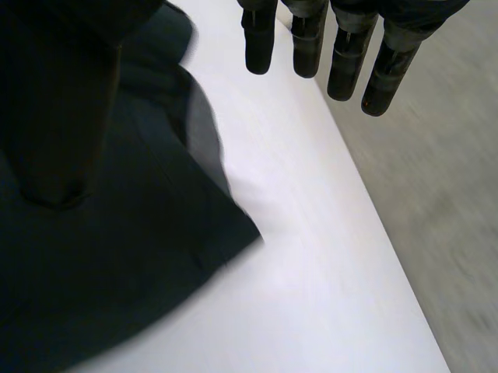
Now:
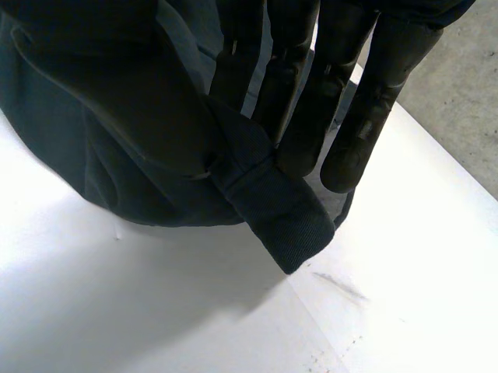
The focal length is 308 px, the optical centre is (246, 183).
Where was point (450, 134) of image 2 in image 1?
[433, 303]
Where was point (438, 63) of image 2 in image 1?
[444, 223]
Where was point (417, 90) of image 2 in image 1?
[414, 241]
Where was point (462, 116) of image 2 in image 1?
[452, 290]
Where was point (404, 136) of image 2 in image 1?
[381, 295]
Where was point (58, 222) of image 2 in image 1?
out of view
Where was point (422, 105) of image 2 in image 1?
[414, 258]
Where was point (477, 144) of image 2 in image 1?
[459, 327]
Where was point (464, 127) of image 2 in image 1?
[451, 302]
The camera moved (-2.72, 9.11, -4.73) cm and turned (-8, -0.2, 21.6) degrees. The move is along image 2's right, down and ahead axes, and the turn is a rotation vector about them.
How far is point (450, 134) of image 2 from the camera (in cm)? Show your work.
Same point in image 1: (433, 303)
Lens distortion: small
Without the rotation = (433, 303) rotated by (8, 0.2, -21.6) degrees = (452, 183)
Parallax in y = 183 - 134 = 49 px
Pixels from centre = 183 - 183 = 0 px
Depth = (focal length × move down - pixels from centre × move ahead) / parallax = (308 × 9.11 - 0 × (-4.73)) / 49 = (2805.88 - 0) / 49 = 2805.88 / 49 = 57.3 cm
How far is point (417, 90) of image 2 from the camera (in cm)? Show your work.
Same point in image 1: (414, 241)
Lens distortion: small
Without the rotation = (414, 241) rotated by (8, 0.2, -21.6) degrees = (417, 133)
Parallax in y = 133 - 90 = 43 px
Pixels from centre = 133 - 183 = -50 px
Depth = (focal length × move down - pixels from centre × move ahead) / parallax = (308 × 9.11 - (-50) × (-4.73)) / 43 = (2805.88 - 236.5) / 43 = 2569.38 / 43 = 59.8 cm
